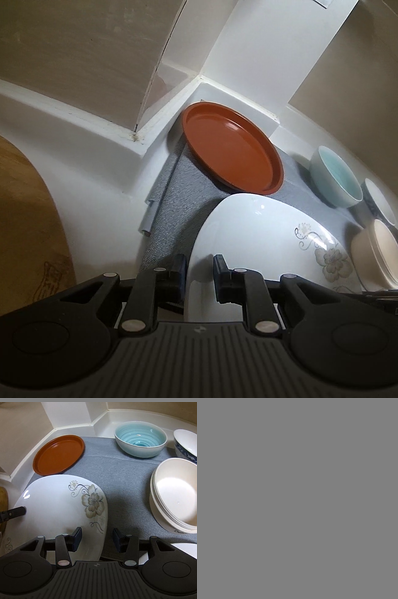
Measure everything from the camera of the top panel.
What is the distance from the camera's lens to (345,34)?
12.37 inches

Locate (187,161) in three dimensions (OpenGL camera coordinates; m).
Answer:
(-0.012, 0.040, -0.243)

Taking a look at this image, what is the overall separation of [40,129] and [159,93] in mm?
116

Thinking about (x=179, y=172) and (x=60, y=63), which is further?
(x=179, y=172)

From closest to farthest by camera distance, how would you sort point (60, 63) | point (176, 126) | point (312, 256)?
1. point (60, 63)
2. point (312, 256)
3. point (176, 126)

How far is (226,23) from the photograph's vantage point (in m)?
0.262

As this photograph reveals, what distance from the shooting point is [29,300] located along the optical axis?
0.102 m

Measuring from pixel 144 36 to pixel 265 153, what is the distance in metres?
0.246

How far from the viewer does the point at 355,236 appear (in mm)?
306

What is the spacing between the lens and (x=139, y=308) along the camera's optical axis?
6.9 cm

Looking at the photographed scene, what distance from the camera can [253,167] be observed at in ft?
0.963

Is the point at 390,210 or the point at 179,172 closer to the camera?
the point at 179,172

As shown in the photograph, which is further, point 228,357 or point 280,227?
point 280,227

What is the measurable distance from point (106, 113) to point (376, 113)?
1.902ft

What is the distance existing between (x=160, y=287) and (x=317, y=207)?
0.309 metres

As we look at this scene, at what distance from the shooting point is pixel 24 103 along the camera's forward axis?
153 millimetres

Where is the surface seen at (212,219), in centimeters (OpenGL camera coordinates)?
(1.1, -1.7, -18.3)

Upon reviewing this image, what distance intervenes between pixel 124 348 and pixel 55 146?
0.193 meters

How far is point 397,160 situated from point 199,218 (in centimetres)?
63.5

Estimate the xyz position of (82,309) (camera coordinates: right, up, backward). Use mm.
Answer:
(-39, -36, -62)

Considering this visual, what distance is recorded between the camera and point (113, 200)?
0.639 ft

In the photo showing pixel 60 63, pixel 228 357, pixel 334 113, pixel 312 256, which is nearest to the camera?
pixel 228 357

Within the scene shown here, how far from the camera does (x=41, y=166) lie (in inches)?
7.03
